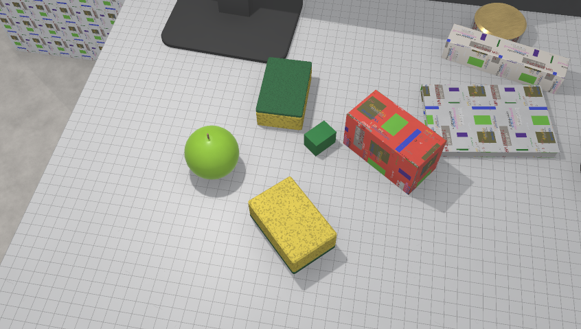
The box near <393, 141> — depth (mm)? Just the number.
753
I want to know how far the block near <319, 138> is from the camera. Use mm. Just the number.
812
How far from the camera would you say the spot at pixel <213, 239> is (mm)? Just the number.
759
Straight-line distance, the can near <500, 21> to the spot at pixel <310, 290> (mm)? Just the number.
551
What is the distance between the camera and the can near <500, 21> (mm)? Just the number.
923
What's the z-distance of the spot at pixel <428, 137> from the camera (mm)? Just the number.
756
